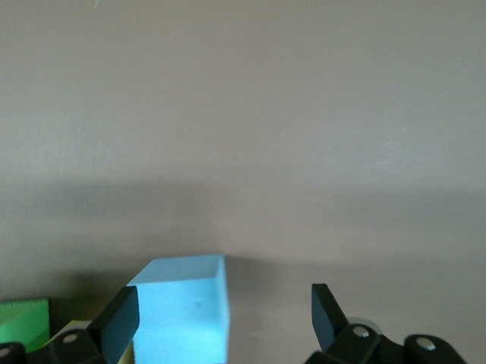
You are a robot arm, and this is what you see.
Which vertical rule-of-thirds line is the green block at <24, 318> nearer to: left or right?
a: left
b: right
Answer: a
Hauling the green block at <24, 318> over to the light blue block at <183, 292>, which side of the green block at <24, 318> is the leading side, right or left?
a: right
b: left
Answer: a
